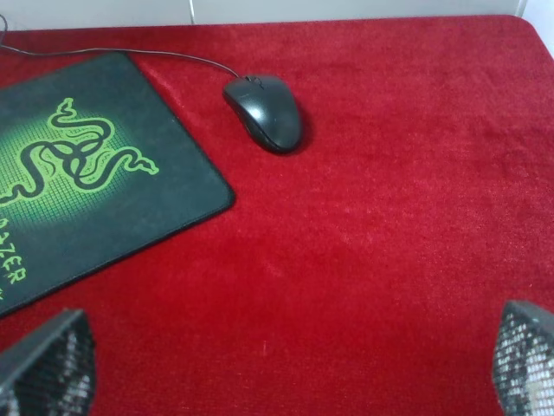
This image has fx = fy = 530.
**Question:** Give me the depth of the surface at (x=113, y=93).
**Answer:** Approximately 0.567 m.

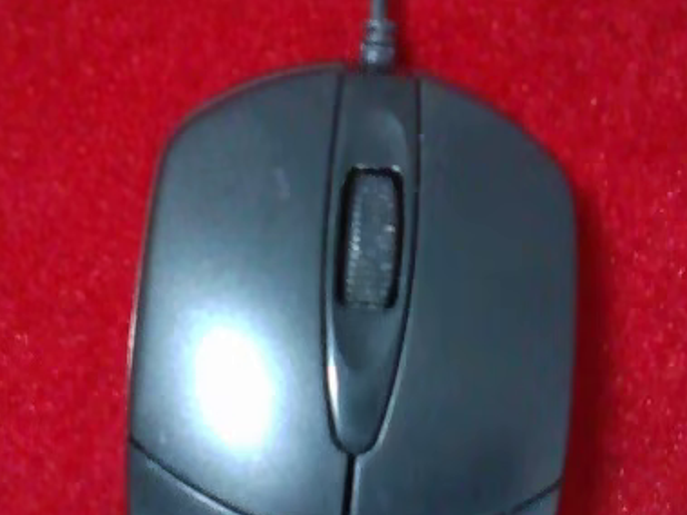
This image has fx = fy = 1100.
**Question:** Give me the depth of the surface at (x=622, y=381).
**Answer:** Approximately 0.174 m.

